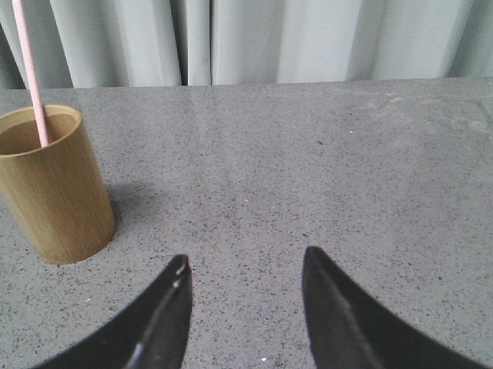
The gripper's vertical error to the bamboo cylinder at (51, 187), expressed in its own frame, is 4.6 centimeters down.
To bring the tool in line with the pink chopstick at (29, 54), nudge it left.
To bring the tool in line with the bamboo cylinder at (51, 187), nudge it left.
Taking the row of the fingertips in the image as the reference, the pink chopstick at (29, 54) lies above it.
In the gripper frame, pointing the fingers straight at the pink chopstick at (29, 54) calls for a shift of 18.5 centimeters left and 5.4 centimeters up.
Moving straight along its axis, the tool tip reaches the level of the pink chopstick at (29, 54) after 23.7 centimeters.
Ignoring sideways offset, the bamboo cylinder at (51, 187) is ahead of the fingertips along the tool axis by 18.4 centimeters.
